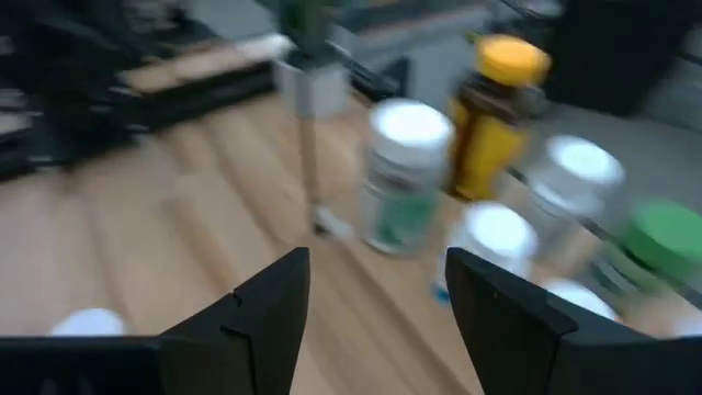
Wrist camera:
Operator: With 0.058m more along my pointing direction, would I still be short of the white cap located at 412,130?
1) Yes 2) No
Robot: 1
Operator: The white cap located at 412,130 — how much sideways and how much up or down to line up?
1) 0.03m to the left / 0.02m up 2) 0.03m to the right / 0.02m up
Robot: 2
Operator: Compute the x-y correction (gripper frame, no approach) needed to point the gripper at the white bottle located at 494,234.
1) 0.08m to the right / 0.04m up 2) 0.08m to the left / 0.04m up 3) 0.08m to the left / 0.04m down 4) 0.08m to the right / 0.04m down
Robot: 4
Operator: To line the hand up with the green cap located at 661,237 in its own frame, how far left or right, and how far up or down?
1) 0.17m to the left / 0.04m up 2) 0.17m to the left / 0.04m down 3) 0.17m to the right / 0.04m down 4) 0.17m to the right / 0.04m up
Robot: 3
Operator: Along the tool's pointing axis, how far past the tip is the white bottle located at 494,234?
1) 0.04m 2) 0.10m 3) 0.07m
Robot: 2
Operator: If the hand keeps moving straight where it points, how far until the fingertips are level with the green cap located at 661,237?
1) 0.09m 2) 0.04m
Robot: 1
